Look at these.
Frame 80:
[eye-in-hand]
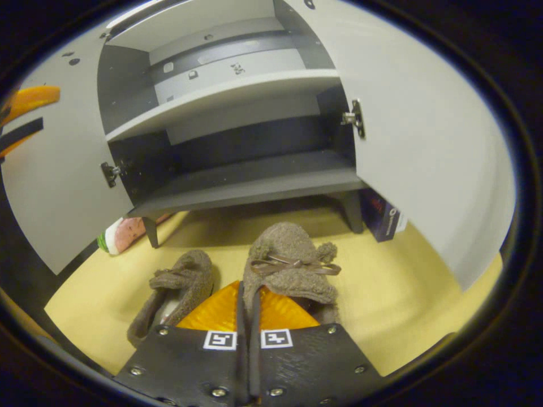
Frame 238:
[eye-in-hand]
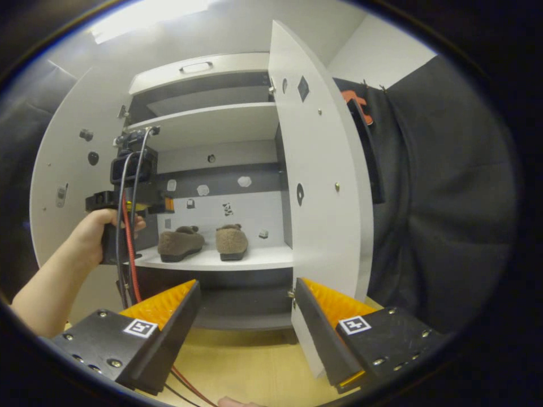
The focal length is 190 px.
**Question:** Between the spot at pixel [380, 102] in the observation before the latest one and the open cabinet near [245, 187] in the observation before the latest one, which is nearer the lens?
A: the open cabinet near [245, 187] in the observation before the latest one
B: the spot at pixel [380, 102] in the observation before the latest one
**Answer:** B

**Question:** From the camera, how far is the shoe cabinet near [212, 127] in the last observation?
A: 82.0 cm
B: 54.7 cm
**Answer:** B

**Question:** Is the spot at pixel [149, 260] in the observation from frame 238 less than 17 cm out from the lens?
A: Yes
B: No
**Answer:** B

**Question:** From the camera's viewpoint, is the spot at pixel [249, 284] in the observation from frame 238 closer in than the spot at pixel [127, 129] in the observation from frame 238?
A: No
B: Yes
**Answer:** A

